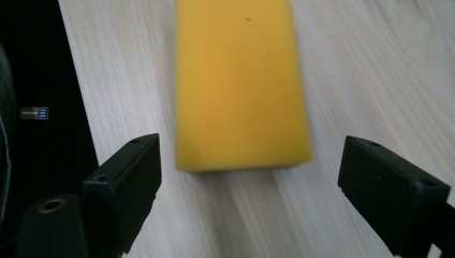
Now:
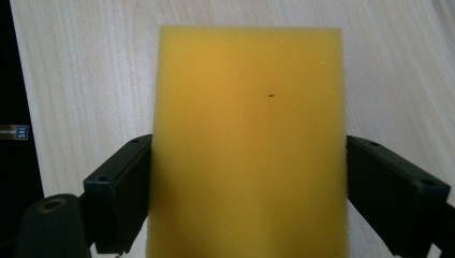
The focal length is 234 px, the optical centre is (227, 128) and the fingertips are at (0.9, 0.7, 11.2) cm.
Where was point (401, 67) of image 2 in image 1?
[337, 17]
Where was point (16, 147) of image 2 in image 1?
[38, 126]
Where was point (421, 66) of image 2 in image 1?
[349, 16]
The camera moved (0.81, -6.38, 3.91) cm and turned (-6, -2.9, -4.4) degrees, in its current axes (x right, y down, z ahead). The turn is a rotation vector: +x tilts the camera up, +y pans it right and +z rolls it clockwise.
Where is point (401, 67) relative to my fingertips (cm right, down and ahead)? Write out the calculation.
Same point in image 1: (337, 17)
Lens distortion: small
With the camera's turn undone = (337, 17) rotated by (6, 2.9, 4.4) degrees = (369, -8)
Shift in y = -8 - 67 = -75 px
Pixels from centre = -8 - 128 = -136 px
Depth = (focal length × move down - pixels from centre × move ahead) / shift = (234 × (-6.38) - (-136) × 3.91) / (-75) = (-1492.92 - (-531.76)) / (-75) = -961.16 / (-75) = 12.8 cm
Right of the camera ≈ 9.7 cm
Down from the camera ≈ -3.4 cm
Offset = (right, down, depth) - fingertips = (9.7, -3.4, 12.8) - (0.9, 0.7, 11.2) = (8.8, -4.1, 1.6) cm
Would the fingertips close on that exact spot? no
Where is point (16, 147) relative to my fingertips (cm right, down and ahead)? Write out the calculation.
Same point in image 1: (38, 126)
Lens distortion: small
With the camera's turn undone = (38, 126) rotated by (6, 2.9, 4.4) degrees = (57, 88)
Shift in y = 88 - 147 = -59 px
Pixels from centre = 88 - 128 = -40 px
Depth = (focal length × move down - pixels from centre × move ahead) / shift = (234 × (-6.38) - (-40) × 3.91) / (-59) = (-1492.92 - (-156.4)) / (-59) = -1336.52 / (-59) = 22.7 cm
Right of the camera = (x - centre x) × depth / focal length = (16 - 227) × 22.7 / 234 = -20.5 cm
Down from the camera = (y - centre y) × depth / focal length = (147 - 128) × 22.7 / 234 = 1.8 cm
Offset = (right, down, depth) - fingertips = (-20.5, 1.8, 22.7) - (0.9, 0.7, 11.2) = (-21.4, 1.1, 11.5) cm
Would the fingertips close on that exact spot? no
